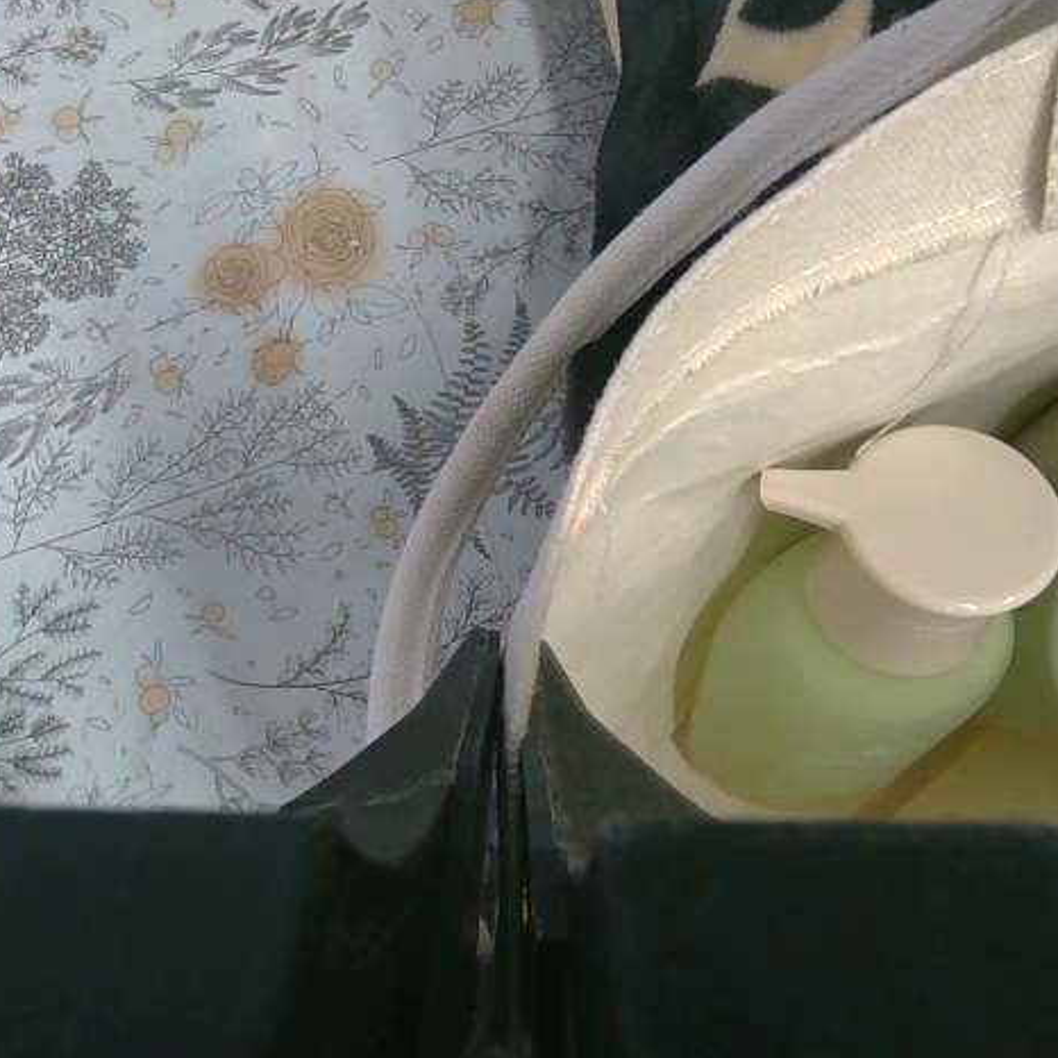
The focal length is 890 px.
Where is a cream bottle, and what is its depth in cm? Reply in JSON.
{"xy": [868, 641], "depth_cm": 21.5}
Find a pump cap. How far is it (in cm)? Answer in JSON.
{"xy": [945, 521], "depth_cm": 19.1}
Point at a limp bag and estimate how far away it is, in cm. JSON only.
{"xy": [1020, 203], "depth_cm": 12.6}
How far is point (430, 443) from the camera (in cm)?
36.4
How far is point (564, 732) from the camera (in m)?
0.099
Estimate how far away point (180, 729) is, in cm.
35.5
